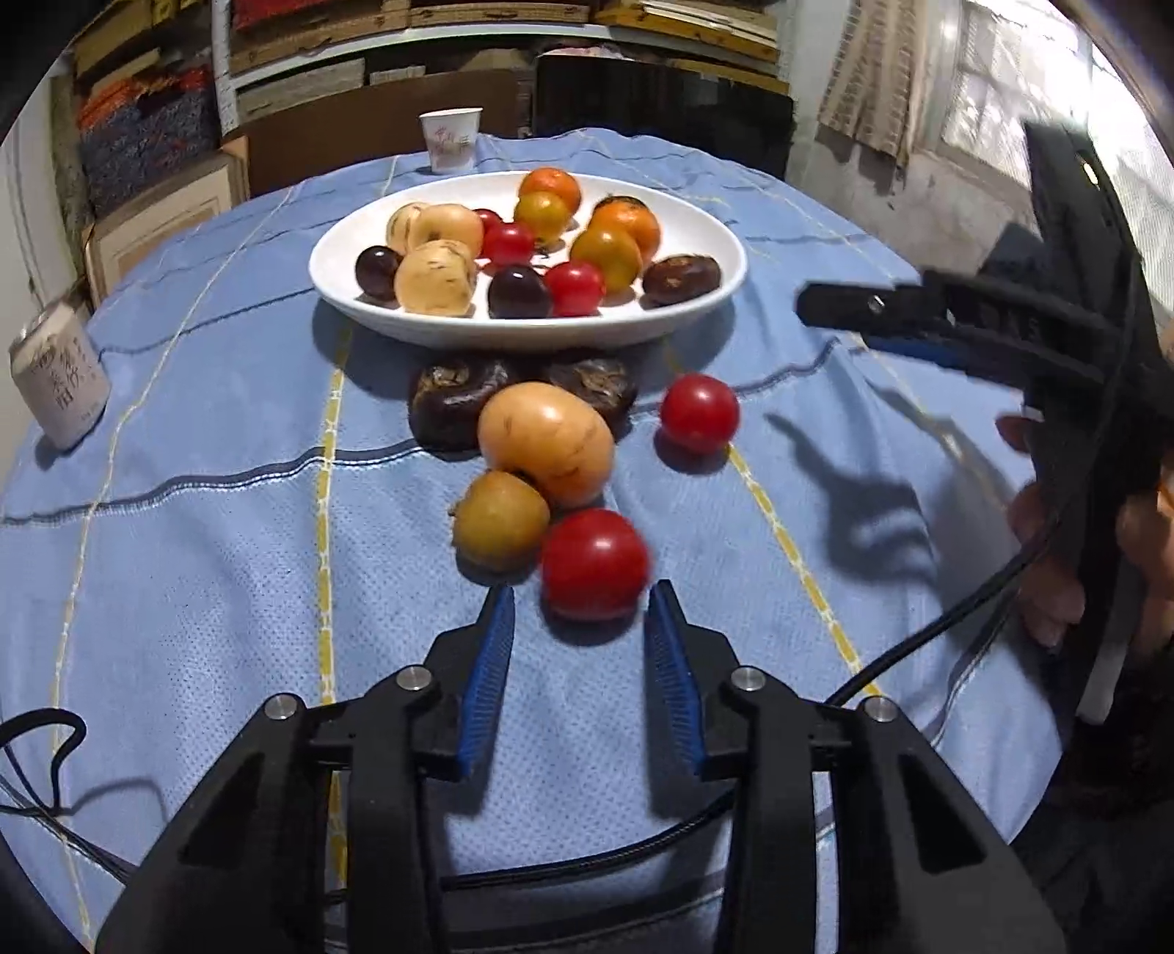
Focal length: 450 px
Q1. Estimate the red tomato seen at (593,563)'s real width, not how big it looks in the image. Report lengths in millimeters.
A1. around 30 millimeters

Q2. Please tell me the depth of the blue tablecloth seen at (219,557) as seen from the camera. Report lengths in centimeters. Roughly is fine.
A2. around 13 centimeters

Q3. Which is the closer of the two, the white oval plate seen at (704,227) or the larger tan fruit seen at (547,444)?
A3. the larger tan fruit

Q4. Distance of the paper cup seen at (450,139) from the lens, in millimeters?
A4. around 402 millimeters

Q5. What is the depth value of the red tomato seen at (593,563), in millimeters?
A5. around 113 millimeters

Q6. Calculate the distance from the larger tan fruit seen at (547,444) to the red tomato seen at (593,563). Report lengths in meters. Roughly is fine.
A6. around 0.04 meters

